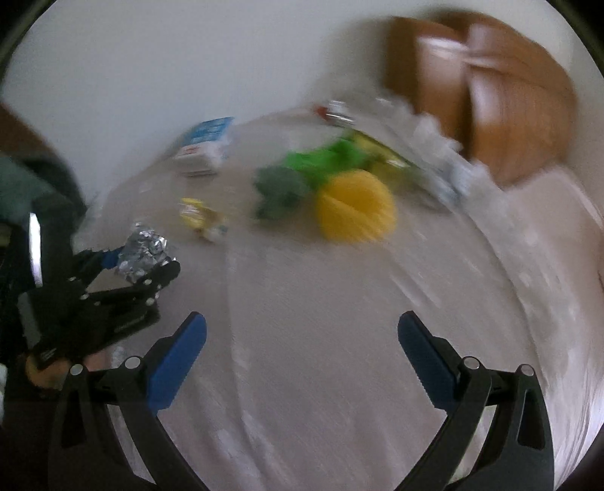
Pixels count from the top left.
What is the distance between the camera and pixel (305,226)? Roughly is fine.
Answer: Estimated at 24cm.
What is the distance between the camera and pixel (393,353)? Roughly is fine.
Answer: Estimated at 17cm.
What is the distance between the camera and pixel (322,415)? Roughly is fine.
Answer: Estimated at 15cm.
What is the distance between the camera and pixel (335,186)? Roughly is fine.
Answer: Estimated at 21cm.
